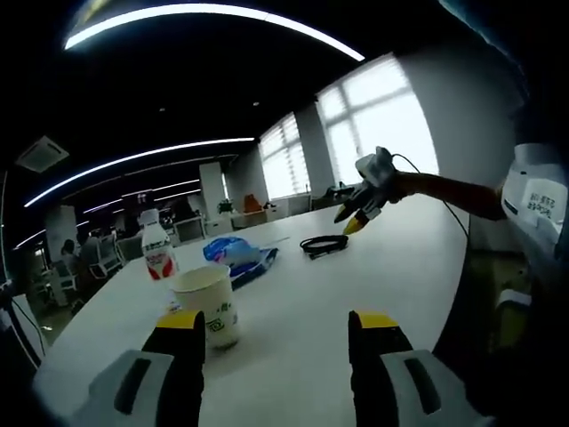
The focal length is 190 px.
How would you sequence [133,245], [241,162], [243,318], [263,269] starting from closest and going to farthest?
1. [243,318]
2. [263,269]
3. [133,245]
4. [241,162]

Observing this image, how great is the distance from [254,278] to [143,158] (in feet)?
17.20

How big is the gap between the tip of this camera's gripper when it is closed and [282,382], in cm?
8.7

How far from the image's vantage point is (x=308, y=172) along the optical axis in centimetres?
369.3

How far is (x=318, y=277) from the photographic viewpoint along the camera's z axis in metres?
0.33

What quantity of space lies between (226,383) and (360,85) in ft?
10.66

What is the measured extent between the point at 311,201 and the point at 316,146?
3.816 feet

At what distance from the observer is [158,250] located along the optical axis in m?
0.26

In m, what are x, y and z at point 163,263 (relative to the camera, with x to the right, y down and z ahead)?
(-0.192, 0.061, 0.260)

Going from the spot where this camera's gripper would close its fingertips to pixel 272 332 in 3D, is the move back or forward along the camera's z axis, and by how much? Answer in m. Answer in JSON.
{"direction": "forward", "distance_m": 0.077}

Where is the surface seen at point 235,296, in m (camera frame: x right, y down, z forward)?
(-0.081, 0.124, 0.311)

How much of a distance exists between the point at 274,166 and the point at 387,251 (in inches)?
186.59

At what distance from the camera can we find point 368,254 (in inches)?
14.90

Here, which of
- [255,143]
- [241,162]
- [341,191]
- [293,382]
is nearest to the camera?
[293,382]

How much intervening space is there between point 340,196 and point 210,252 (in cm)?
242.8

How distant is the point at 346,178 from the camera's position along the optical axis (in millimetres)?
2934

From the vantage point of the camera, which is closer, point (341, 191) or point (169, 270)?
point (169, 270)

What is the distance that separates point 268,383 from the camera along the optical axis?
123 mm

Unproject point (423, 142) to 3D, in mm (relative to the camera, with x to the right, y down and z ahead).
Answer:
(1719, -1006, 1606)

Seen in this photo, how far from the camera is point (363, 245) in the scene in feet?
1.45

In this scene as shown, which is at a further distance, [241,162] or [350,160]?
[241,162]

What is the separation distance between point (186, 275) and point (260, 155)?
218.38 inches

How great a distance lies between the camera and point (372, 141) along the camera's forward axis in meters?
2.29

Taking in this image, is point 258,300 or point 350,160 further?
point 350,160

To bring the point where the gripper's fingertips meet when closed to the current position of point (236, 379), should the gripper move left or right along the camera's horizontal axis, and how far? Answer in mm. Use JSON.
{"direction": "left", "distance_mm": 39}

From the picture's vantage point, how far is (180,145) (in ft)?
12.01

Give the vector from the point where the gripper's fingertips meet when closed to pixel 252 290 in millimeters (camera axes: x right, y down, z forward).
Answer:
(-48, 66, 204)
